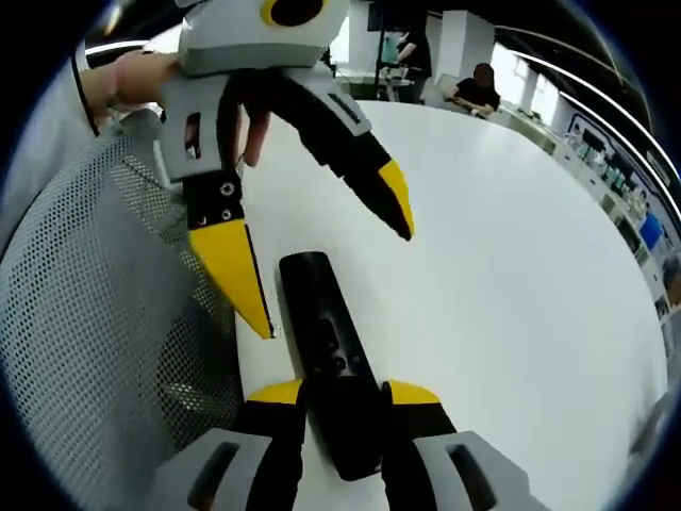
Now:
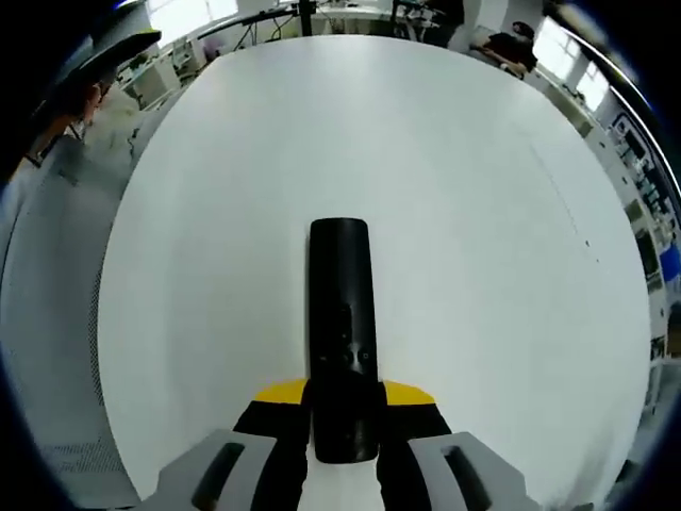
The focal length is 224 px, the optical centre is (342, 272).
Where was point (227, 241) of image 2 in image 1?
[451, 268]
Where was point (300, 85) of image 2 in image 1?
[396, 147]
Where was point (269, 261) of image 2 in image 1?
[489, 279]
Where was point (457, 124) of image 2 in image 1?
[508, 181]
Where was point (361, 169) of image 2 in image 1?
[493, 218]
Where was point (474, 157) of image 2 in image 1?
[528, 203]
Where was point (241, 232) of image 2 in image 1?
[457, 261]
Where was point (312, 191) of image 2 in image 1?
[481, 232]
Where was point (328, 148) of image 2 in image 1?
[467, 202]
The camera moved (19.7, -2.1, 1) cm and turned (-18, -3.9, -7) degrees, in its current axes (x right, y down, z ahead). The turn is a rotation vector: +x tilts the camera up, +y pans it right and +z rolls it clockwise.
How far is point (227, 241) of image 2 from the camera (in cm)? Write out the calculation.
In image 1: (451, 268)
Lens distortion: too large to triangulate
Depth ≈ 15.4 cm
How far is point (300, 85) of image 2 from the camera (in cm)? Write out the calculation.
In image 1: (396, 147)
Lens distortion: too large to triangulate
Depth ≈ 22.6 cm
